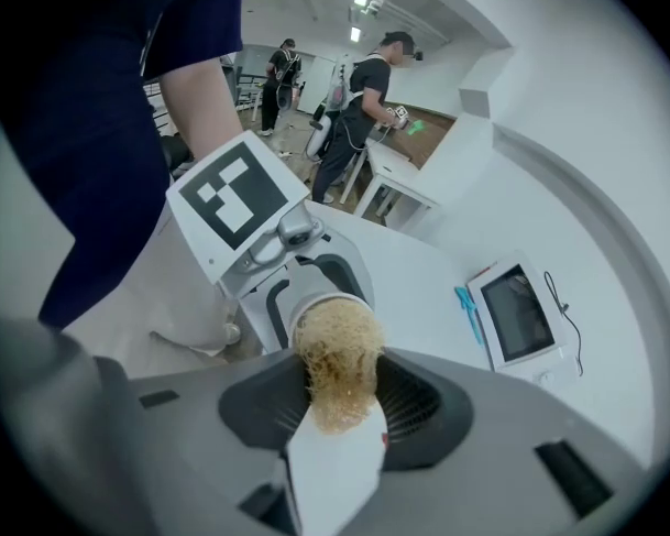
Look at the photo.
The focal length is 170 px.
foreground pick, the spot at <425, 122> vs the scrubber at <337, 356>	scrubber at <337, 356>
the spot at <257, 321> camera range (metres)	0.14
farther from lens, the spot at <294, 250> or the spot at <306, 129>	spot at <306, 129>
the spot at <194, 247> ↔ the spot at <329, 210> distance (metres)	0.43
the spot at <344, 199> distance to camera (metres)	1.77
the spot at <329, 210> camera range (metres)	0.48
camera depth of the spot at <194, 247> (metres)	0.09
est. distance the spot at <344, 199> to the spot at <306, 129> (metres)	2.50
